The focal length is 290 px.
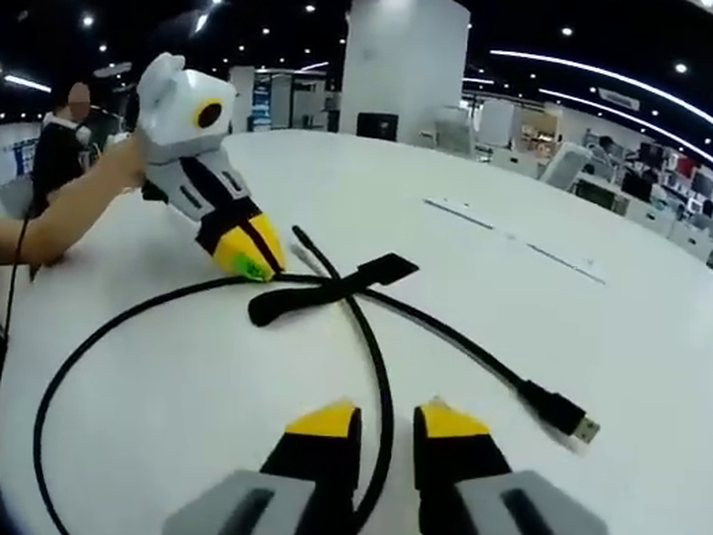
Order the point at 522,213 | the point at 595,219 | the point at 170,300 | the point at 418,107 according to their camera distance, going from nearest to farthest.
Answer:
the point at 170,300 < the point at 522,213 < the point at 595,219 < the point at 418,107

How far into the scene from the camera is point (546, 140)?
2.046 meters

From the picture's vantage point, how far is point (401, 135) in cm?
259.3

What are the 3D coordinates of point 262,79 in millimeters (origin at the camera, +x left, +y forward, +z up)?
(2199, 5116, 4150)

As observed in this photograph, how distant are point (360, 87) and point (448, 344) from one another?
3246 mm

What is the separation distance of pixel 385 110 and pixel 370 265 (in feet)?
9.391

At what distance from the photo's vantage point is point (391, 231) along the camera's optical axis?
31.2 cm

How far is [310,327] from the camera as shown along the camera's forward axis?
178 mm

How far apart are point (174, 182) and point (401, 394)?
213 mm

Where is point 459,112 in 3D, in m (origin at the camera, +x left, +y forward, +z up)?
(-0.872, 2.105, 1.365)

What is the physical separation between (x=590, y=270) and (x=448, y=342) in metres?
0.241

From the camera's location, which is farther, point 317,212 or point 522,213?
point 522,213

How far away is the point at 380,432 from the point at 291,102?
21.496 ft

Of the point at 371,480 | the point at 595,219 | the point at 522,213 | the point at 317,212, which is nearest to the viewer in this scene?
the point at 371,480

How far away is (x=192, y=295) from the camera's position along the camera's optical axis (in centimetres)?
19.7

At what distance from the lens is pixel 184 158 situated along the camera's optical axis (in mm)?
193

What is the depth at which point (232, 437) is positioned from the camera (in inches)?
4.21

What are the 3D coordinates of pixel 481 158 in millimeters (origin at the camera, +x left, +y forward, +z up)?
(-1045, 2130, 935)

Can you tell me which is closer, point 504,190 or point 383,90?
point 504,190

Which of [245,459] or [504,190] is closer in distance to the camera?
[245,459]

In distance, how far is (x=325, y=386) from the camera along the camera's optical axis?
139mm

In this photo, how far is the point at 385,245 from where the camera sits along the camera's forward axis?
283 millimetres

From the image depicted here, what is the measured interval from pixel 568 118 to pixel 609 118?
1012mm
